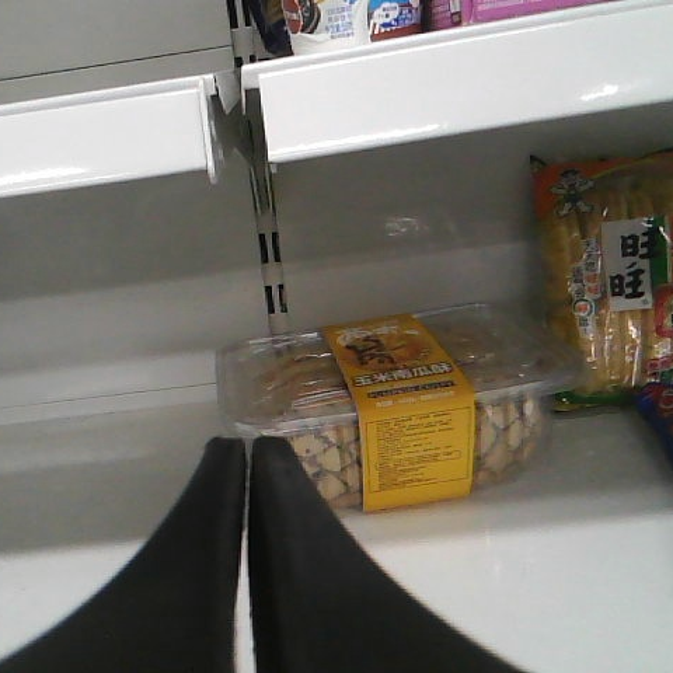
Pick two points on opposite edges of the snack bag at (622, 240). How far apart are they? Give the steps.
Real span ≈ 18.1 cm
Endpoints: (614, 159), (638, 386)
Span in pixels = √((638 − 614)² + (386 − 159)²) = 228 px
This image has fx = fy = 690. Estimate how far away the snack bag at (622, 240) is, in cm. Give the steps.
Distance = focal length × real span ÷ span in pixels = 690 × 18.1 ÷ 228 = 54.8 cm
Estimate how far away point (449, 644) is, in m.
0.063
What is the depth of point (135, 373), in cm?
67.1
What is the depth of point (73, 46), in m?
0.564
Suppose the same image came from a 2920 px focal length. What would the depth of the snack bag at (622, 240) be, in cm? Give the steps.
Distance = focal length × real span ÷ span in pixels = 2920 × 18.1 ÷ 228 = 231.8 cm
